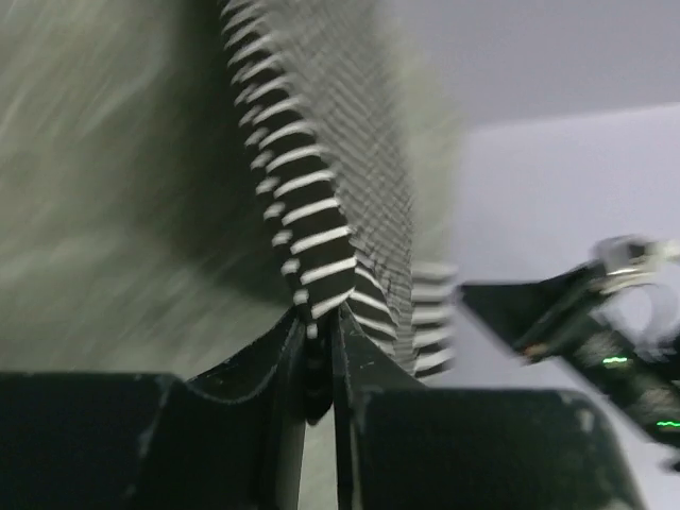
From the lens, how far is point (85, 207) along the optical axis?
0.267 meters

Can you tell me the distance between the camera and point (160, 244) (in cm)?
31.3

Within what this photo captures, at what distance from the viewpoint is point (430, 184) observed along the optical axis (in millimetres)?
713

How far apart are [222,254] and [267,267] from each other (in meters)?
0.056

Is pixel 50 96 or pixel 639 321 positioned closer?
pixel 50 96

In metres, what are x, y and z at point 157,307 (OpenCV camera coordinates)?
(-0.137, 0.038, 0.313)

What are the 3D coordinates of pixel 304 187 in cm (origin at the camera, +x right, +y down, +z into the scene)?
(-1.3, -2.6, 15.5)

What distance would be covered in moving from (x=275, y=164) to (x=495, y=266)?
2.313 ft

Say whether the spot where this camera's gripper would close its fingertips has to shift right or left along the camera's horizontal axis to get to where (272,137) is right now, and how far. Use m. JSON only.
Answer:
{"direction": "left", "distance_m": 0.021}

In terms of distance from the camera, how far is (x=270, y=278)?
410 mm

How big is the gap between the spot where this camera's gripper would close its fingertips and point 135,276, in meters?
0.204

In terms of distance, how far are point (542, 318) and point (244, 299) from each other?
26.9cm

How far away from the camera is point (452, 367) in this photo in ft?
2.596

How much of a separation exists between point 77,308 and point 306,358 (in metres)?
0.213

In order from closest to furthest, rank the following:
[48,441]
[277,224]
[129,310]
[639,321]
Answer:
[48,441]
[277,224]
[129,310]
[639,321]

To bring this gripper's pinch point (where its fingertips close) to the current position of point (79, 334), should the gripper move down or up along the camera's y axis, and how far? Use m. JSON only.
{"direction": "down", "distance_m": 0.032}

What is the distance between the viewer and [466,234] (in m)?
0.827

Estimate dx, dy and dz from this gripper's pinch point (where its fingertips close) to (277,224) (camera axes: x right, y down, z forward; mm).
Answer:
(-16, -30, 0)

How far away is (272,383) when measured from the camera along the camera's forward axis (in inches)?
3.12

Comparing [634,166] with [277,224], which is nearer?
[277,224]

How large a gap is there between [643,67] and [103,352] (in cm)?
76.9

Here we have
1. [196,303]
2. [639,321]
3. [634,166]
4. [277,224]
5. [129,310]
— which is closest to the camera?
[277,224]

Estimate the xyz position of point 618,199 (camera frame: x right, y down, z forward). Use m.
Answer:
(0.476, -0.099, 0.699)

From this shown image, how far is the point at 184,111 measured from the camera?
322 mm

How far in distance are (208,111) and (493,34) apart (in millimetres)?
457

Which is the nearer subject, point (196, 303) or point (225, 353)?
point (196, 303)

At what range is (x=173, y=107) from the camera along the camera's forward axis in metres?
0.314
